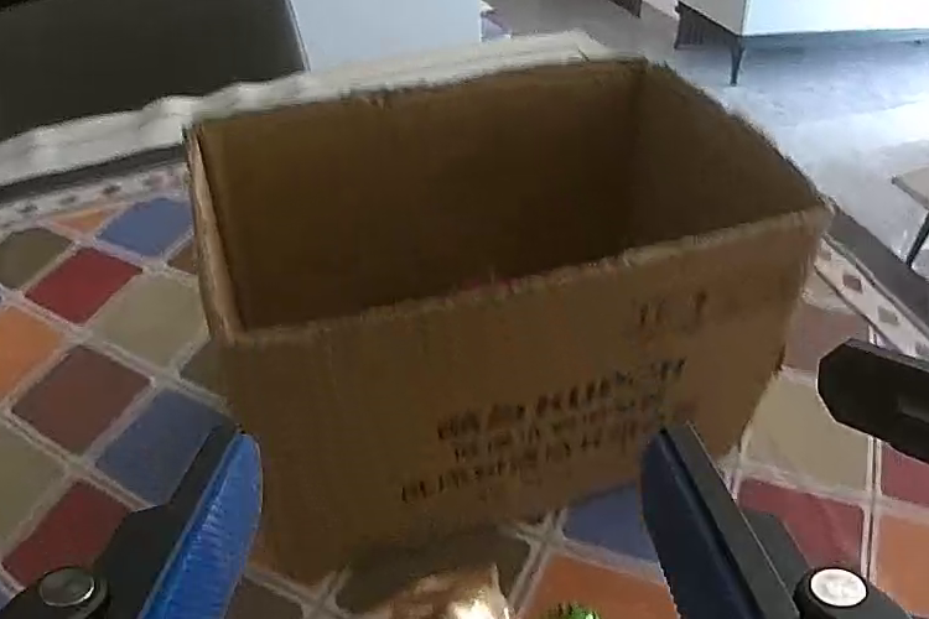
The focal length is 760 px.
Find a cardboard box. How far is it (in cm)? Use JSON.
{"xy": [456, 367], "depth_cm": 24.6}
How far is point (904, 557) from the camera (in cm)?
29.7
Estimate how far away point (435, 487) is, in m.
0.287
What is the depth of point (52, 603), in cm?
7.0
